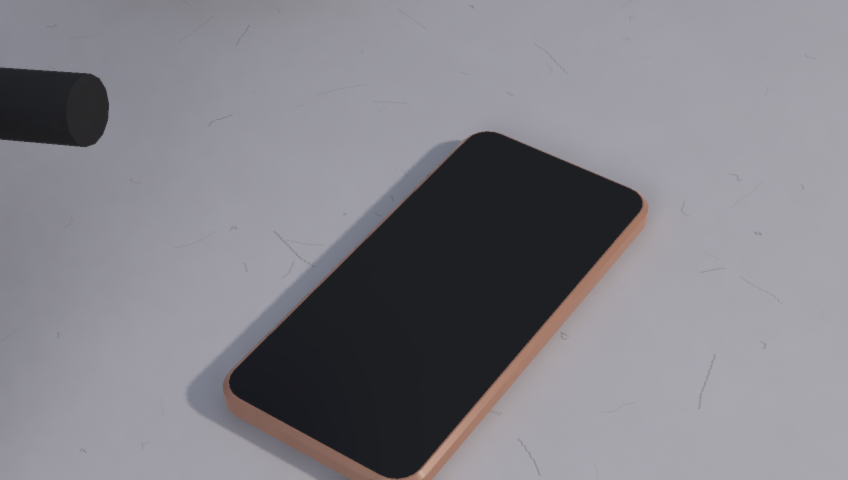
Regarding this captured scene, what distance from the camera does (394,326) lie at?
0.50 metres

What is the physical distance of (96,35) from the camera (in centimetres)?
61.9

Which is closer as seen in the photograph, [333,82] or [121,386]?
[121,386]

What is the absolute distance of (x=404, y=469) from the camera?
1.499 feet

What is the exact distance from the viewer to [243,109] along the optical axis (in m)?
0.59

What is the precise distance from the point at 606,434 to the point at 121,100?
0.23 meters

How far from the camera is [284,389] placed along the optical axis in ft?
1.57

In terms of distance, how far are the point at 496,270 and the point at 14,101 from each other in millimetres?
156

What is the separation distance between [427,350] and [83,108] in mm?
125

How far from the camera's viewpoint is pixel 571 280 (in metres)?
0.51

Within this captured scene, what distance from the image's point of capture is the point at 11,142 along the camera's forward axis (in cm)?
57.5

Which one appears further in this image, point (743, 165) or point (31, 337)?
point (743, 165)

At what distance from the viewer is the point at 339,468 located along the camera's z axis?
0.46m

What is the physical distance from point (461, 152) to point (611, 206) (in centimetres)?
5.6

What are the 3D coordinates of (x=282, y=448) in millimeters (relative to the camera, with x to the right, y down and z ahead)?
(-41, 61, 474)

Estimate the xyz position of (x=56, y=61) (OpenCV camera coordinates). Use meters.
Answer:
(-0.138, -0.067, 0.608)

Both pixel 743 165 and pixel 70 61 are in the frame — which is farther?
pixel 70 61
